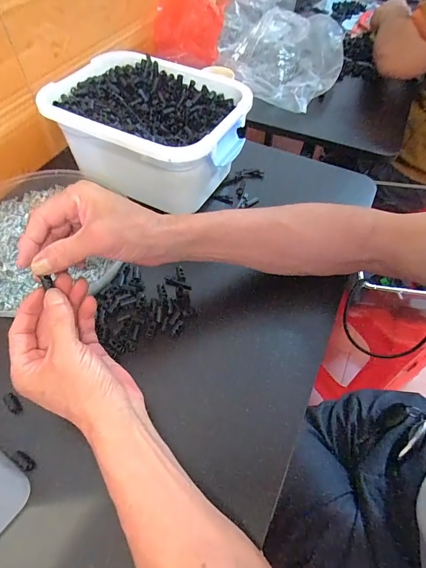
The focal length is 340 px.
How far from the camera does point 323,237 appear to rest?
1.197 ft

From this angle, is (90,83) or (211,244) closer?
(211,244)

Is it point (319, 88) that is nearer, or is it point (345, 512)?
point (345, 512)

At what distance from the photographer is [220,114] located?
18.44 inches

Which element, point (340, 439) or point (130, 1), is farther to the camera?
point (130, 1)

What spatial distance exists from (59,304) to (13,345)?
5.3cm

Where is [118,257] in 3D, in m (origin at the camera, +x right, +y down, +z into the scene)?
(-0.084, -0.024, 0.300)

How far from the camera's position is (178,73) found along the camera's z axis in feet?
1.63

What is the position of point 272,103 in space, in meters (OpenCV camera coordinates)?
(0.116, -0.350, 0.658)

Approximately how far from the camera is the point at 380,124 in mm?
741

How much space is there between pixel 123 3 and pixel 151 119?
0.888 ft

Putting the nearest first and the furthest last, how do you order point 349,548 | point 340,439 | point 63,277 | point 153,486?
1. point 153,486
2. point 63,277
3. point 349,548
4. point 340,439

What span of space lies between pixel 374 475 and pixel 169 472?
0.30 metres

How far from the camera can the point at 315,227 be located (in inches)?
14.33

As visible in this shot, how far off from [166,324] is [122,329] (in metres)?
0.05

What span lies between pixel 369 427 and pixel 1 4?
717 millimetres

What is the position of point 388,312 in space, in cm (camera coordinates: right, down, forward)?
(38.2, 6.2, 73.6)

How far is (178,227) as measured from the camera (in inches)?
12.45

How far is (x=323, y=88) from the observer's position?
0.67m

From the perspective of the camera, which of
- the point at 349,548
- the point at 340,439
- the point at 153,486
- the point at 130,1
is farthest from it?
the point at 130,1

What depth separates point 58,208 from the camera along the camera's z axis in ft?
0.95

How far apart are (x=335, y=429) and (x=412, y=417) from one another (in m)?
0.10

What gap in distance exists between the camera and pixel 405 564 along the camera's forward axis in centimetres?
35.1
